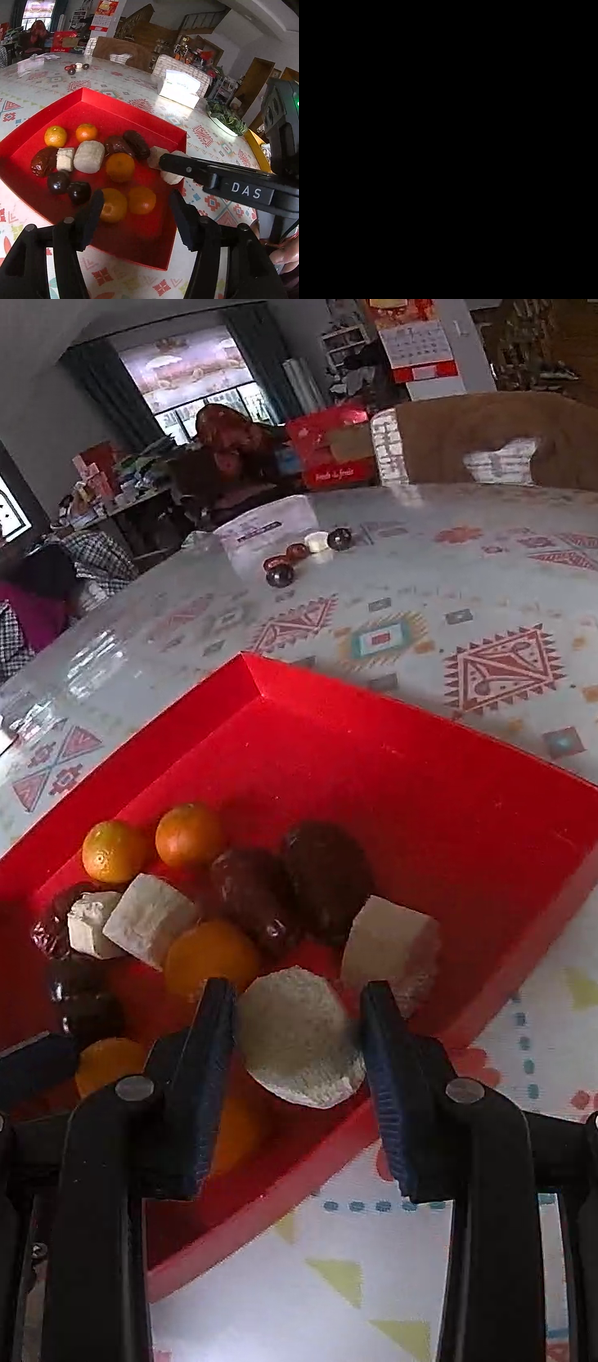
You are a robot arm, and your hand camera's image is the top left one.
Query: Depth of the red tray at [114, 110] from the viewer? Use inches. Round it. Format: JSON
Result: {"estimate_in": 11}
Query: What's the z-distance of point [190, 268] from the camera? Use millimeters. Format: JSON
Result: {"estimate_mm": 123}
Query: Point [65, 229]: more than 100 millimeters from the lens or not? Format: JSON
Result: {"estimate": false}
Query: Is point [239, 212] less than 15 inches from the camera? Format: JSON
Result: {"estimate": true}
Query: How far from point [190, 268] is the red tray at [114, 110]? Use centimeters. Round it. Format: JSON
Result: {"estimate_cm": 29}
